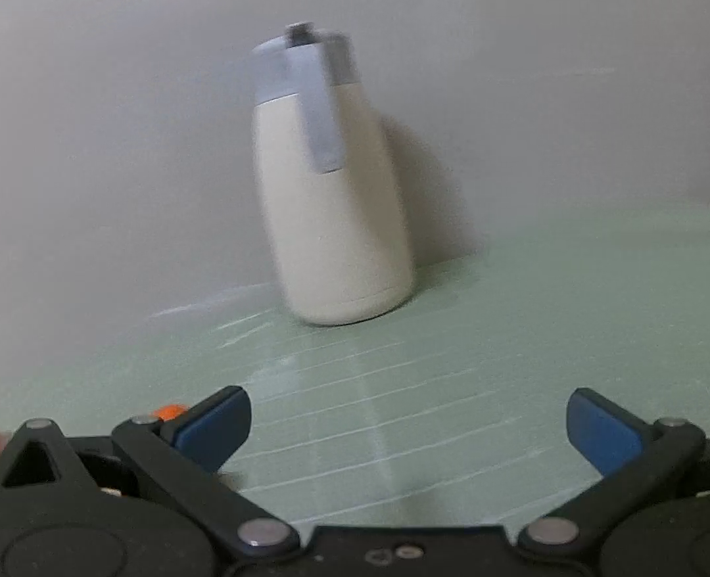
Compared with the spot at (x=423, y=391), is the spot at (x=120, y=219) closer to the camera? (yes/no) no
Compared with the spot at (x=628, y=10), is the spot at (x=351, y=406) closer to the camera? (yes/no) yes
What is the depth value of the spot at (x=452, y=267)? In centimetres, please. 52.3 centimeters
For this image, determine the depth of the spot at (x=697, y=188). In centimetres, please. 56.6 centimeters
